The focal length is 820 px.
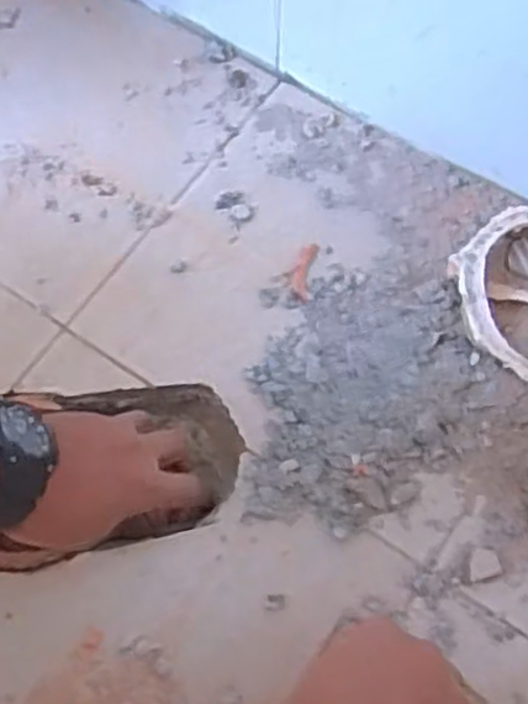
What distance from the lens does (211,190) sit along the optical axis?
641mm

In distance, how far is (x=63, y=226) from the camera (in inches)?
24.86

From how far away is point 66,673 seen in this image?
497 mm

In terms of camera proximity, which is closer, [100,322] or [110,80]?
[100,322]

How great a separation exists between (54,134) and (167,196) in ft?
0.350

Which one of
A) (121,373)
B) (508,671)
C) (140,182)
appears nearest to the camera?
(508,671)

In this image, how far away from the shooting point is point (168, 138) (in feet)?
2.173

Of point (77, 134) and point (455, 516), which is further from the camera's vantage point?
point (77, 134)

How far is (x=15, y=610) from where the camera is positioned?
0.513m

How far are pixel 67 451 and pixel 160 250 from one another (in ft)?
0.635

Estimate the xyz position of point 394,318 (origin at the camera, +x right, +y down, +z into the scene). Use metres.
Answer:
(0.094, -0.024, 0.596)

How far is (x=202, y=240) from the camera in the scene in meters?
0.625

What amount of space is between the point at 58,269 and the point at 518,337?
33.7 cm

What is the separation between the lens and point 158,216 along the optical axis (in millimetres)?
634

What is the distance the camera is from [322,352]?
0.583 meters

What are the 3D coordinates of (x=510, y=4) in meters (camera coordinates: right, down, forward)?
(0.152, -0.214, 0.515)

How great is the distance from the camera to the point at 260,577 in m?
0.521

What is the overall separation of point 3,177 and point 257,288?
0.219 m

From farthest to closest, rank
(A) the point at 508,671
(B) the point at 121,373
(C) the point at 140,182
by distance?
(C) the point at 140,182 → (B) the point at 121,373 → (A) the point at 508,671

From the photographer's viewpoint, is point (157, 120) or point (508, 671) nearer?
point (508, 671)

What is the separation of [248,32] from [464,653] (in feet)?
1.643

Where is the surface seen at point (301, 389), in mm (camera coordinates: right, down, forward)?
(26, 26, 570)

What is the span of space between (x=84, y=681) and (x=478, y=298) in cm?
36.2
